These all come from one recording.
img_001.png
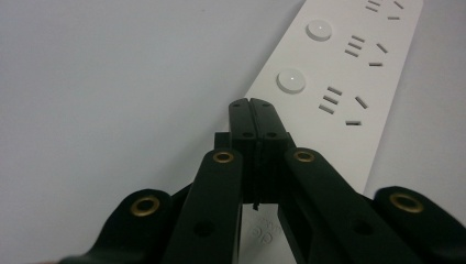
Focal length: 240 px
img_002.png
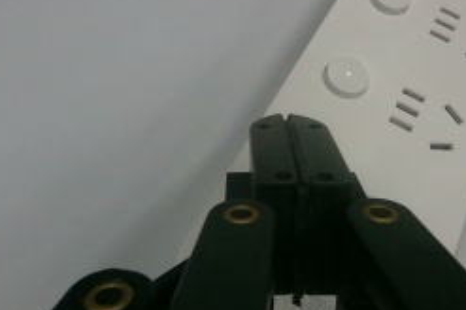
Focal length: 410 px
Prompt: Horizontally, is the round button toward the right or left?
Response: right

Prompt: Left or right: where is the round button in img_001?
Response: right

